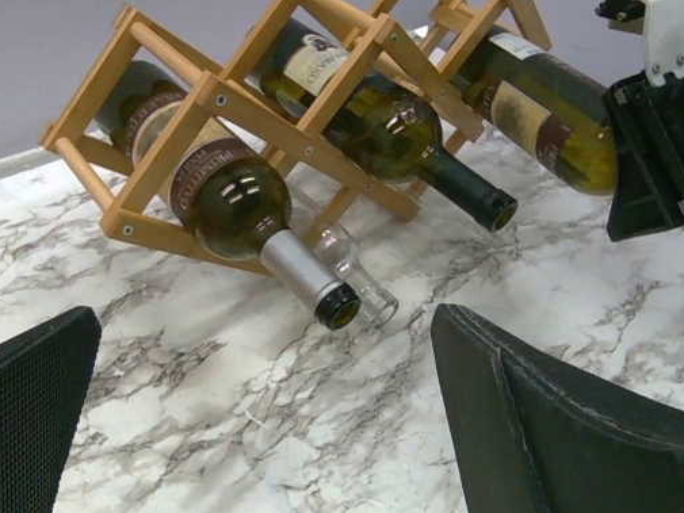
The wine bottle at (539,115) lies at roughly 47 centimeters from the camera.
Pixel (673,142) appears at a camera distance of 37 centimeters.
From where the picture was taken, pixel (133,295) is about 53 centimeters away.
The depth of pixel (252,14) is 74 centimeters.
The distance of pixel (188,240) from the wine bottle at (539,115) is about 29 centimeters.
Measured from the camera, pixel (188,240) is 42 centimeters away.
